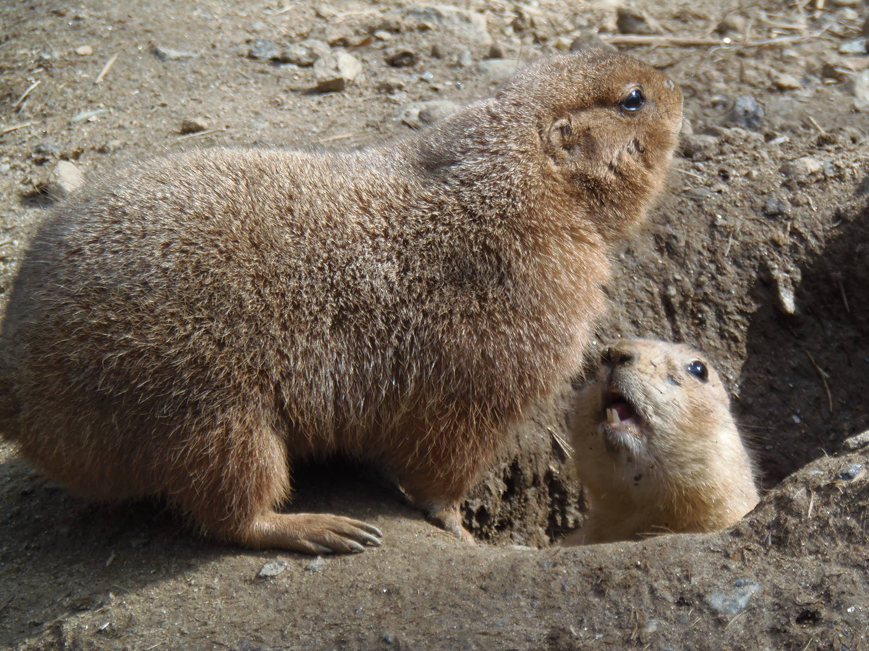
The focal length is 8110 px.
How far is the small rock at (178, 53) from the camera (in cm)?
400.0
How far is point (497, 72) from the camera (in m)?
3.955
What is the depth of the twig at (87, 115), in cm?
400.0
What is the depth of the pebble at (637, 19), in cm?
406.0
